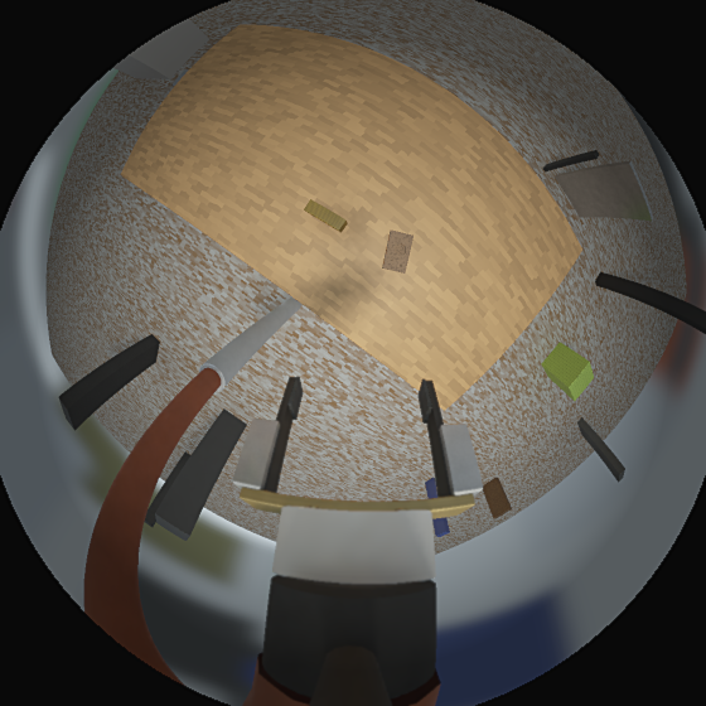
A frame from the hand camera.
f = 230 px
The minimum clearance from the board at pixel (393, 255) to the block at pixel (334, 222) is 8.5 cm.
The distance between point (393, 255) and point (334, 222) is 13.3 cm.
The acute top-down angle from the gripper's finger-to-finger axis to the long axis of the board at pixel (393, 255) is 80 degrees.
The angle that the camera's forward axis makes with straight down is 24 degrees.
